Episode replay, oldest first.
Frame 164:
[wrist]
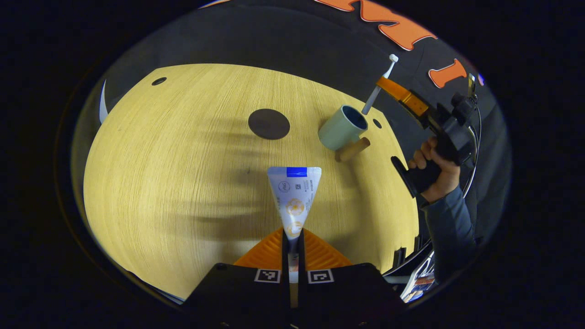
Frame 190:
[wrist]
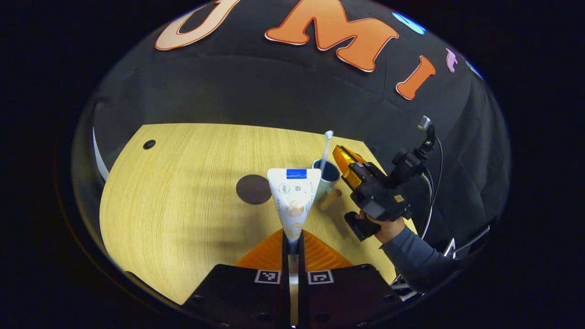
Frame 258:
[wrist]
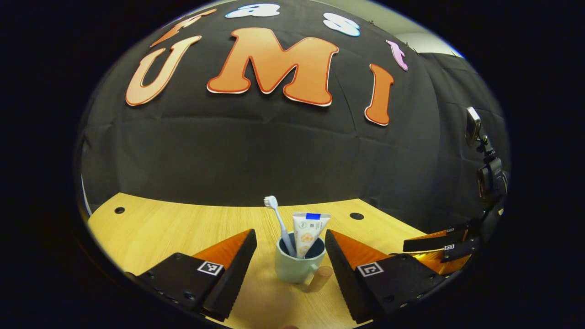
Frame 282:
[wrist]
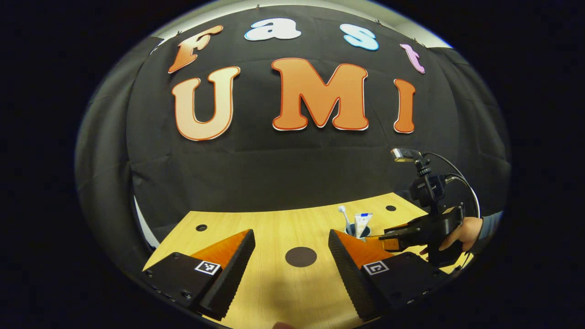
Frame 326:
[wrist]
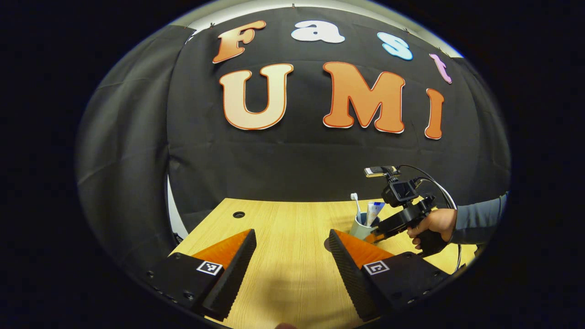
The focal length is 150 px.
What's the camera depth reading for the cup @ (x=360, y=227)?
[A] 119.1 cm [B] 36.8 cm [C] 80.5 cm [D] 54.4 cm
[B] 36.8 cm
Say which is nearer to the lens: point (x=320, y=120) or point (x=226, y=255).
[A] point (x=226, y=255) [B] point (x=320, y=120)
[A] point (x=226, y=255)
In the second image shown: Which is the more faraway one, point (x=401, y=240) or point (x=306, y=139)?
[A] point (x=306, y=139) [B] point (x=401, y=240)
[A] point (x=306, y=139)
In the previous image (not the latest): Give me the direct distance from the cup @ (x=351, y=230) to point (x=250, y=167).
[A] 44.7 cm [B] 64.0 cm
[A] 44.7 cm
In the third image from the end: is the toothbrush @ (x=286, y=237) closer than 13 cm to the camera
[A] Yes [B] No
[B] No
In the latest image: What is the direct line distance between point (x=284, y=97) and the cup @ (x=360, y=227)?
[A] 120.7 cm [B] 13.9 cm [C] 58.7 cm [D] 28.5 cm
[C] 58.7 cm
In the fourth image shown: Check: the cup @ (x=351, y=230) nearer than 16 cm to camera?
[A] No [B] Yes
[A] No
